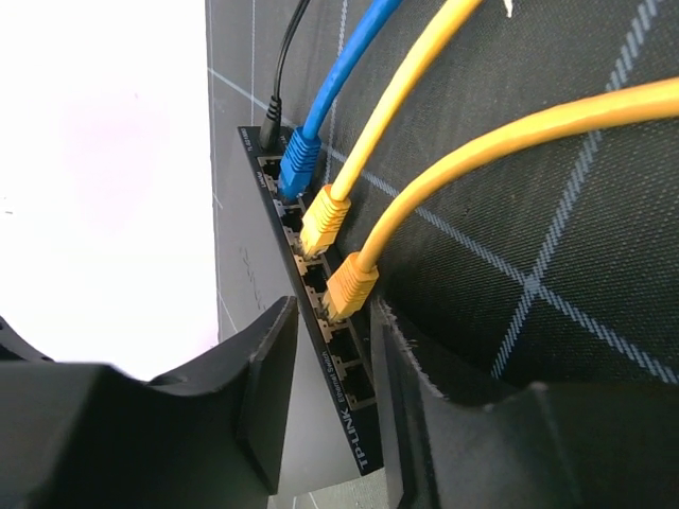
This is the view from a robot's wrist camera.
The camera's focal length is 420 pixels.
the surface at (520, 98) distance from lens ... 9.0 cm
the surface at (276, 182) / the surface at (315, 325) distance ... 6.8 cm
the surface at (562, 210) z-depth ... 8.5 cm
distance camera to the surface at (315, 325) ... 15.4 cm
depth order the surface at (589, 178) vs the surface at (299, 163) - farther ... the surface at (299, 163)
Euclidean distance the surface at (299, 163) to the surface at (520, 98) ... 9.1 cm
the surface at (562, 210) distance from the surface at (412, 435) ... 5.6 cm
